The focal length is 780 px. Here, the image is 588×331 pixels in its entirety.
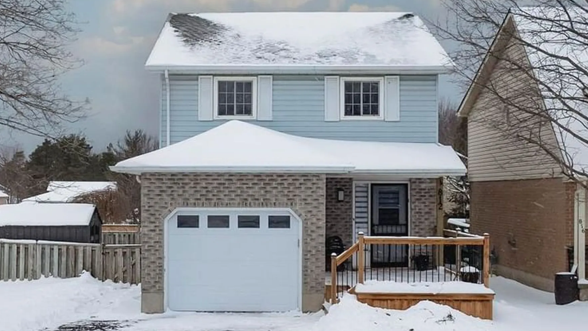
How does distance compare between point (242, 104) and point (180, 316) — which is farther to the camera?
point (242, 104)

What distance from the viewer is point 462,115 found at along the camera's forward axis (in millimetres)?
28853

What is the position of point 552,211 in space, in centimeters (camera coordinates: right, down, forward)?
(644, 115, 2005)

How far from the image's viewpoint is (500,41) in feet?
77.2

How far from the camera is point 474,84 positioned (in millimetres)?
24061

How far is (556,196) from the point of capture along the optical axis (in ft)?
64.7

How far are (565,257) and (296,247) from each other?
22.9 feet

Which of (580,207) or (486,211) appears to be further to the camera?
(486,211)

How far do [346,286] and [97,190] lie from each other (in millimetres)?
37277

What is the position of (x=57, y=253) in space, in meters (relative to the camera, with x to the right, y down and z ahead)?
(-6.58, 2.44, 21.10)

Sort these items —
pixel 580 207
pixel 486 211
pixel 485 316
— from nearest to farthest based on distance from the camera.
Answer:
pixel 485 316 < pixel 580 207 < pixel 486 211

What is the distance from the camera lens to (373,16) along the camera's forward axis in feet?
77.1

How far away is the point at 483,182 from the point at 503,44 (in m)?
5.05

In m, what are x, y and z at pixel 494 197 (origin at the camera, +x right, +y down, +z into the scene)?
(6.32, 1.03, 25.20)

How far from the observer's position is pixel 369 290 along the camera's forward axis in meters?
15.5

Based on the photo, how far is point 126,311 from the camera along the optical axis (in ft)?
55.5

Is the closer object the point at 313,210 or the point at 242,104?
the point at 313,210

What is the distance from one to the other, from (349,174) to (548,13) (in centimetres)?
631

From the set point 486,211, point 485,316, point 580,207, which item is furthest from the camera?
point 486,211

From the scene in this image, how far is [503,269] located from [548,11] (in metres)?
9.22

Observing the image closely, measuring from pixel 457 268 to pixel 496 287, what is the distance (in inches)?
222

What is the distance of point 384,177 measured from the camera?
19.5 m

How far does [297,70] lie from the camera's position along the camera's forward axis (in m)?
20.2
